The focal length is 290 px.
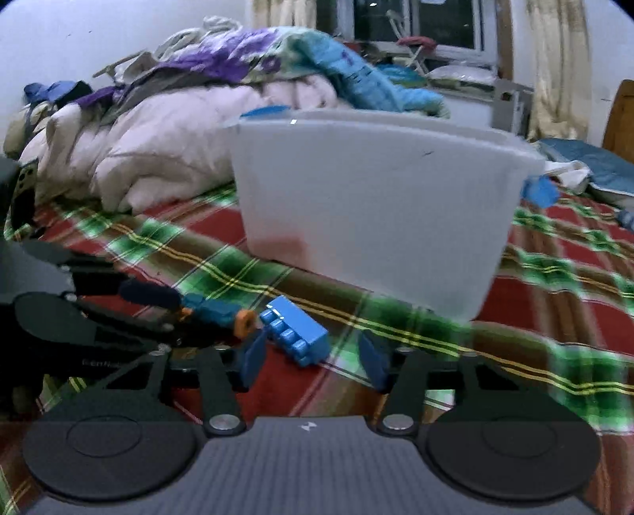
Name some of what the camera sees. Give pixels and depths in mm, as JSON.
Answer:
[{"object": "teal toy", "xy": [218, 315], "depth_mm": 195}, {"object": "blue block", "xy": [297, 331], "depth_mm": 178}]

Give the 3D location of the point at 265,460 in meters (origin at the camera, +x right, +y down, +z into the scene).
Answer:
(-0.009, 0.035, 0.045)

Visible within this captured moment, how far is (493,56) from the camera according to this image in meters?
1.655

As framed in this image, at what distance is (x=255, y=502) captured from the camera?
0.035 metres

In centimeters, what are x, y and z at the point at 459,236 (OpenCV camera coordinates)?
(9.7, -1.9, 18.0)

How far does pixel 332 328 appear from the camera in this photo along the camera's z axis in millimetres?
212

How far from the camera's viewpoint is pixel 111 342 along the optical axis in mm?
113

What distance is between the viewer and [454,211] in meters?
0.172

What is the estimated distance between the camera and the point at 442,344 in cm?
19.1

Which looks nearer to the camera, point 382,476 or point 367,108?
point 382,476

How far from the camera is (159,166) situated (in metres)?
0.399

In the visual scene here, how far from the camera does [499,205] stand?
154mm

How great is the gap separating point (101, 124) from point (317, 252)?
58.2 centimetres

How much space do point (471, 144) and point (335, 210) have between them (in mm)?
111

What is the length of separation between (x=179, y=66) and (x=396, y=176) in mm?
475

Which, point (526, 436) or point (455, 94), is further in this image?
point (455, 94)

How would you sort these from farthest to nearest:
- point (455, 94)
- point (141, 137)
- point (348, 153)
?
1. point (455, 94)
2. point (141, 137)
3. point (348, 153)
